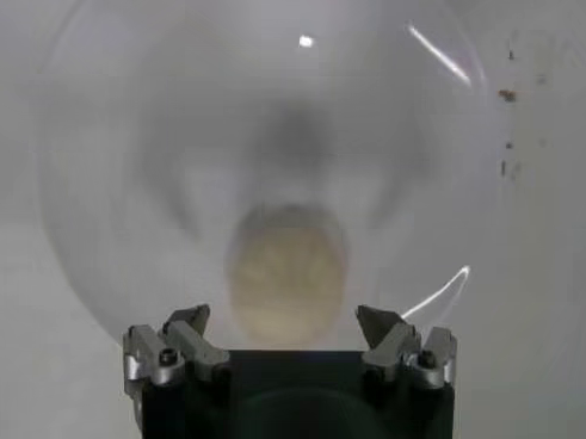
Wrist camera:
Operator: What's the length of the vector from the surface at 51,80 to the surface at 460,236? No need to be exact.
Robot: 307 mm
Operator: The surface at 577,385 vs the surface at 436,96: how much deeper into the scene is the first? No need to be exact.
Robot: 46 mm
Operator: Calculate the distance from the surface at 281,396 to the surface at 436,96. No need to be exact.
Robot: 244 mm
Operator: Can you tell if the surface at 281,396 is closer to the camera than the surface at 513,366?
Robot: yes
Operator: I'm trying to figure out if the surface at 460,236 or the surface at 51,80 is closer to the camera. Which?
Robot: the surface at 51,80
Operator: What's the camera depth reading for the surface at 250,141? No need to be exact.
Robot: 278 mm
